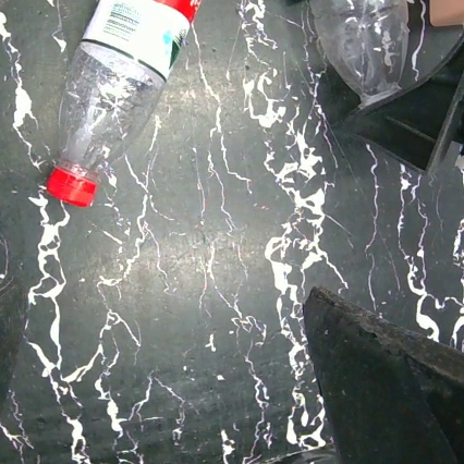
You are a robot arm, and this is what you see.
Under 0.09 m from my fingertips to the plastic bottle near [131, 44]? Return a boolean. false
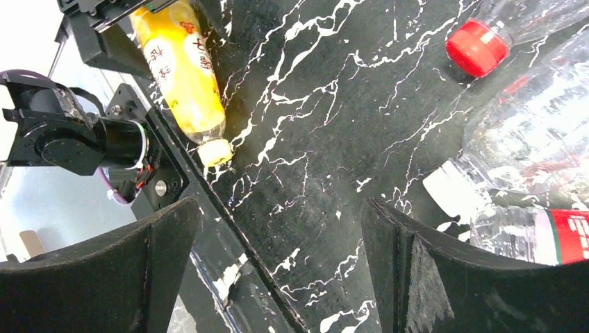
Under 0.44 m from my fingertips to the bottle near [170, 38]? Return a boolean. true
